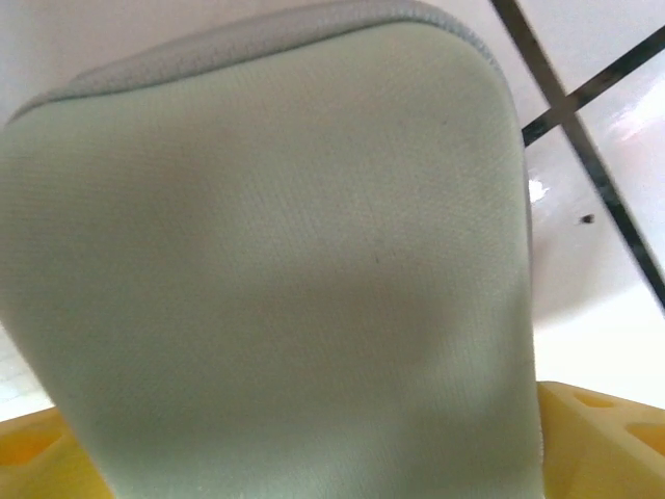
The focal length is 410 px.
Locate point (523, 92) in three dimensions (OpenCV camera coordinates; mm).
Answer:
(38, -33, 82)

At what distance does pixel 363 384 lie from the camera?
64 millimetres

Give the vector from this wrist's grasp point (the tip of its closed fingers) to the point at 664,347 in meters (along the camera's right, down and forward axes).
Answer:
(0.087, -0.009, 0.015)

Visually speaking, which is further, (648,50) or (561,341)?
(561,341)

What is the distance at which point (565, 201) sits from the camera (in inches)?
3.61

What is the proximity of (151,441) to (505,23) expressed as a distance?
9.6cm

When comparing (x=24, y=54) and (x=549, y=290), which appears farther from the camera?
(x=549, y=290)

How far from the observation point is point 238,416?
0.206 feet

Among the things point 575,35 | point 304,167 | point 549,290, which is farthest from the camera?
point 549,290

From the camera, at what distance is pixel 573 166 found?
0.088m

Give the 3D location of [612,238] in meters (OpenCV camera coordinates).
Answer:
(0.066, -0.004, 0.095)

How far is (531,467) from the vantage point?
7.8cm

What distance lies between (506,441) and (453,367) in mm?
21

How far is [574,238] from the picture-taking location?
0.313ft

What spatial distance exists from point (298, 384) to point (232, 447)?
0.050ft

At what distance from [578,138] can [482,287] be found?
48mm

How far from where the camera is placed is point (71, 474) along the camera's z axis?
0.213 ft

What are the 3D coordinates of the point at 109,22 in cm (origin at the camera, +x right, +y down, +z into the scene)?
(-4.2, -4.4, 7.7)

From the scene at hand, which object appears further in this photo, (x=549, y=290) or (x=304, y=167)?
(x=549, y=290)

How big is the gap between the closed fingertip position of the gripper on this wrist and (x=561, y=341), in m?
0.061

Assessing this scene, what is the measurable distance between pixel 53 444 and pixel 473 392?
0.227ft

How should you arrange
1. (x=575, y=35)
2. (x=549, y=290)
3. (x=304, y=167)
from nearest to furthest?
(x=304, y=167)
(x=575, y=35)
(x=549, y=290)

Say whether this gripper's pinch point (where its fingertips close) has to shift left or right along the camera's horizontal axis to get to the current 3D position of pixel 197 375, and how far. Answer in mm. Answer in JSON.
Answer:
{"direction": "left", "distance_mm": 22}

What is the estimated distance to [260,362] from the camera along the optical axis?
0.199ft

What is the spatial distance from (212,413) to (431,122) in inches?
2.09

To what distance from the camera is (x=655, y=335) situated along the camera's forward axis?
0.351 ft
